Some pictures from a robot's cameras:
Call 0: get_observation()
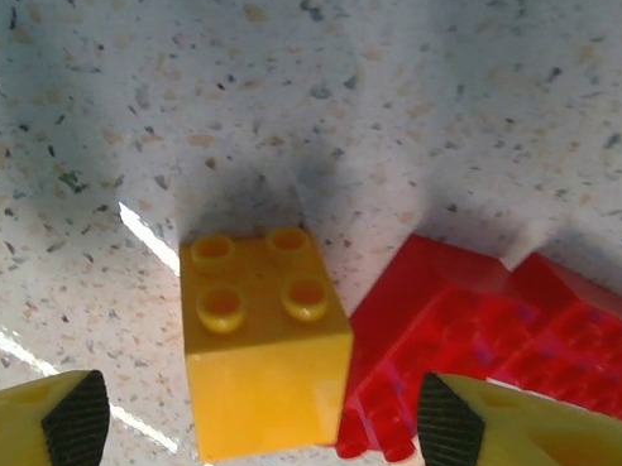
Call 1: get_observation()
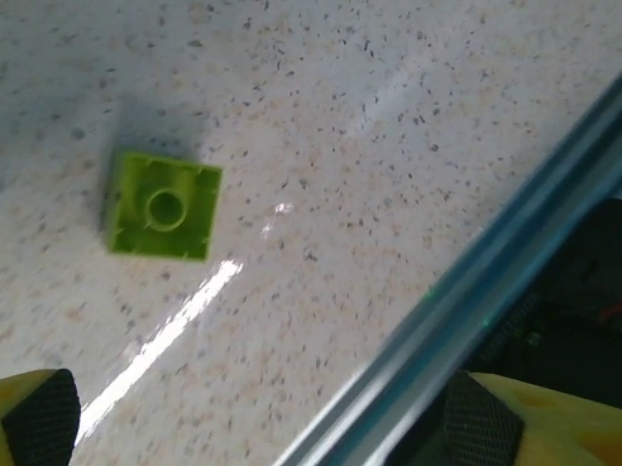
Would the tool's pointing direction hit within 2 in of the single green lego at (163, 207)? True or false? True
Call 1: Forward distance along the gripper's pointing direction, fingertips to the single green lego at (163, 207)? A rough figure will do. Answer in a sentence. Looking down the gripper's axis, the fingertips are behind the single green lego at (163, 207) by 3 in.
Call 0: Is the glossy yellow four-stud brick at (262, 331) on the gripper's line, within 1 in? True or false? True
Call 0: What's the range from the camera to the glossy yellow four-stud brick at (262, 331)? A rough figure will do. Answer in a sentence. Relative to the camera, the glossy yellow four-stud brick at (262, 331) sits at a depth of 4 in.
